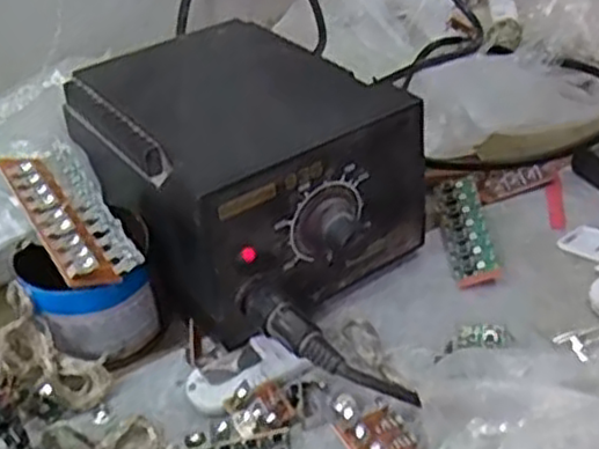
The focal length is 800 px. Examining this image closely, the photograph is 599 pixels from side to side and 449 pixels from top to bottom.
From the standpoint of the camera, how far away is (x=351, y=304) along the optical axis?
0.360 m

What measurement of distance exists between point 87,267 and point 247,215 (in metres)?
0.064

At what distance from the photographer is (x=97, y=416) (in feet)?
1.046

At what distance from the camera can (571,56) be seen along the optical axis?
0.509 m

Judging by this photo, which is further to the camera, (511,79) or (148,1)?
(148,1)

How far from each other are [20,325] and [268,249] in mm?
102

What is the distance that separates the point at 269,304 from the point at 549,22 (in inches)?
12.46

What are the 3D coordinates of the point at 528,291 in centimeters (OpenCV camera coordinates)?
(10.7, 3.1, 36.7)

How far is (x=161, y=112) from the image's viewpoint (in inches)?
13.43

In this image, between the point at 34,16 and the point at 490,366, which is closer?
the point at 490,366

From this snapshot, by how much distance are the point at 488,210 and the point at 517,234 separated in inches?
0.76

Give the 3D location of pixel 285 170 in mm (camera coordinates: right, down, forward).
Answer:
(-5, -21, 312)

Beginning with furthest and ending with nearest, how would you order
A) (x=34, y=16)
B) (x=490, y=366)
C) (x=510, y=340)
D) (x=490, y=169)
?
(x=34, y=16)
(x=490, y=169)
(x=510, y=340)
(x=490, y=366)

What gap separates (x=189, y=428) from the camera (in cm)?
31.4

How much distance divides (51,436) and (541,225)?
0.250 m

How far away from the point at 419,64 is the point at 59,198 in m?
0.250

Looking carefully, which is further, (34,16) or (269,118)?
(34,16)

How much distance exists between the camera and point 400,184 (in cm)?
35.5

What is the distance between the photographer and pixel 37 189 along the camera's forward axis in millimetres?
348

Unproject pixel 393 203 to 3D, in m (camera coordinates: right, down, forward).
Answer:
(0.042, -0.010, 0.358)

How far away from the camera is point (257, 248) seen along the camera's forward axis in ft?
1.055

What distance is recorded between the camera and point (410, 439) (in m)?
0.295

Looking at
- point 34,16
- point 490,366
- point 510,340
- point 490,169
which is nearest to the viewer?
point 490,366
